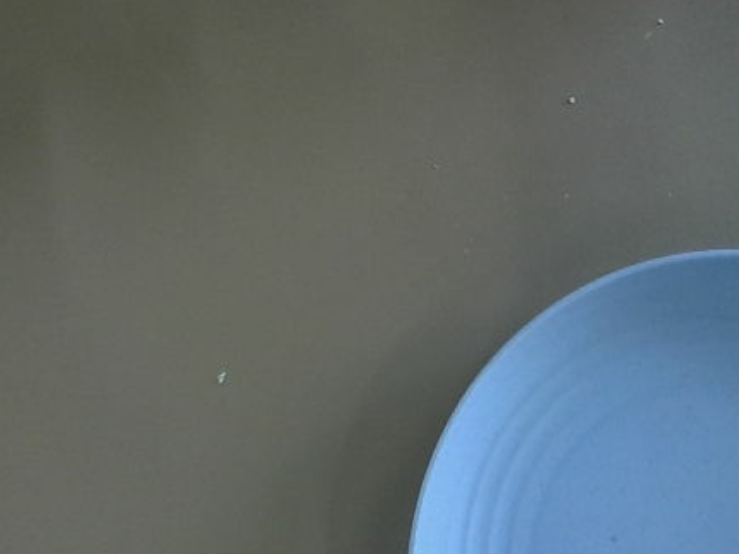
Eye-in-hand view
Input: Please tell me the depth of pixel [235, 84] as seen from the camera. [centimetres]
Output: 31.9 cm, roughly.
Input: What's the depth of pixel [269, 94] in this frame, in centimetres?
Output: That's 31.9 cm.
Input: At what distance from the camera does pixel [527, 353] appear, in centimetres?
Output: The depth is 27.8 cm.
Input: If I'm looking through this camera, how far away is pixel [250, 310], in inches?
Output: I'd say 12.0 in.
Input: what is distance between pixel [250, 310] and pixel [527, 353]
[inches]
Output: Estimated: 4.1 in.
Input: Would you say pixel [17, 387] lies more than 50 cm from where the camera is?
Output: No
